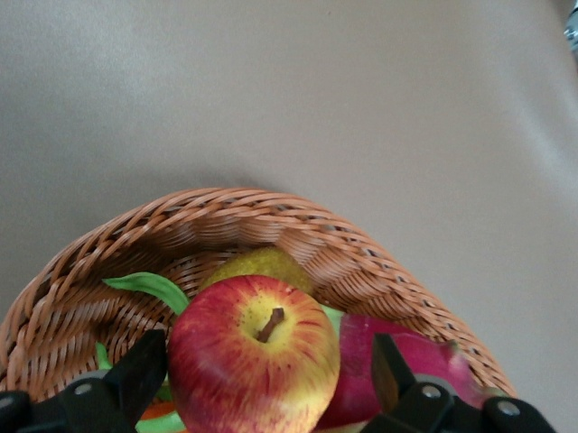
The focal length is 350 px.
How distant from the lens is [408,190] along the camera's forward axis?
0.27m

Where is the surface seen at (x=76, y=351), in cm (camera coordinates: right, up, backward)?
(-12.3, -7.5, -19.8)

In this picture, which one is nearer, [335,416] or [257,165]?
[335,416]

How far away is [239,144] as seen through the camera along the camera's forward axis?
0.793 ft

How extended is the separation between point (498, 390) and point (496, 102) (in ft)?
0.71

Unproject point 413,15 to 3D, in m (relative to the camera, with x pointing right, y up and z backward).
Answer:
(0.093, 0.157, -0.266)

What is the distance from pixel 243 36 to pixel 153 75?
6.7 cm

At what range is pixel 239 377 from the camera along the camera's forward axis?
0.12 m

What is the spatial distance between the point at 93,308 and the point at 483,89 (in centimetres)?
32.1

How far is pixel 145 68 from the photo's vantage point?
228 millimetres

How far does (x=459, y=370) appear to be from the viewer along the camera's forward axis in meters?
0.17

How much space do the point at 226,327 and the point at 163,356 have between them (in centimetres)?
3.6

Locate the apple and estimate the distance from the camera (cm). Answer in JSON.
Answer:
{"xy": [254, 356], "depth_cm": 13.0}

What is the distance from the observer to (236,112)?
0.24 m

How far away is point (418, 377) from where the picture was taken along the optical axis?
0.383ft

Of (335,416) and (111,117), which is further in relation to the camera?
(111,117)

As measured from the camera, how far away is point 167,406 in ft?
0.54
